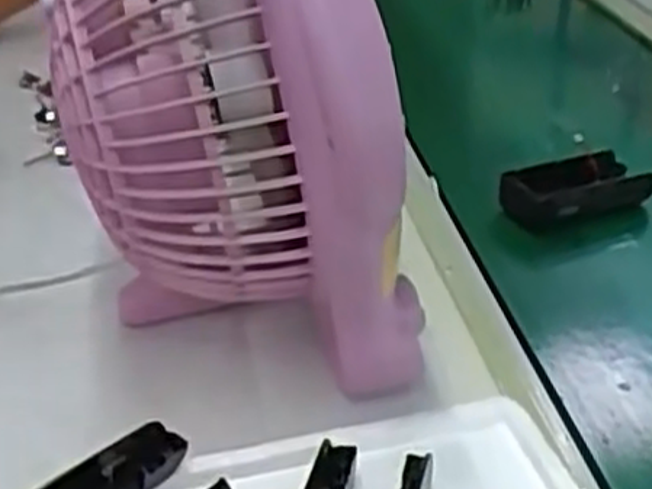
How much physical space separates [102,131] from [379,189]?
0.115 metres

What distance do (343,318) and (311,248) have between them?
4.5 centimetres

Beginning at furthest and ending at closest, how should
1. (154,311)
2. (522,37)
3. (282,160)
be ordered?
(522,37)
(154,311)
(282,160)

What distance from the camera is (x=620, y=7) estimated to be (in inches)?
46.15

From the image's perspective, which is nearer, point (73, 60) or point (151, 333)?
point (73, 60)

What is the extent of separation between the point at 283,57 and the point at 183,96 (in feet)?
0.147

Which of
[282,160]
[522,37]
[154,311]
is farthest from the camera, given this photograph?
[522,37]

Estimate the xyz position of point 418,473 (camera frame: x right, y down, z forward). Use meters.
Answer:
(0.037, 0.091, 0.406)

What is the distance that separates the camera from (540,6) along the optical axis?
1.398 meters

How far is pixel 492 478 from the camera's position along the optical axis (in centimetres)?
42.6

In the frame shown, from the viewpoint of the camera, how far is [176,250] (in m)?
0.444

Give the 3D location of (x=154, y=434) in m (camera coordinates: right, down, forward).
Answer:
(-0.066, 0.074, 0.406)

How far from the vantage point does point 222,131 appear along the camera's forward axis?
40.6cm

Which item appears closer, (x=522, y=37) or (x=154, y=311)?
(x=154, y=311)

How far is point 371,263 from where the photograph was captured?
0.450m

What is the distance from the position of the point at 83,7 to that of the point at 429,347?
0.229m

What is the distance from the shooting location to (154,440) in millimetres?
406

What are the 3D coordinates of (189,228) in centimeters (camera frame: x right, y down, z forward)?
(-5.6, -0.7, 42.8)

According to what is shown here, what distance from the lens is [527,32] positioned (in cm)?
145.2

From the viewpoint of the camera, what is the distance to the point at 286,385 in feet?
1.680

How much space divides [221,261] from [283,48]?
3.91 inches

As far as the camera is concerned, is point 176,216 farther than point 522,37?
No

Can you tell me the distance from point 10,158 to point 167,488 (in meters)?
0.346
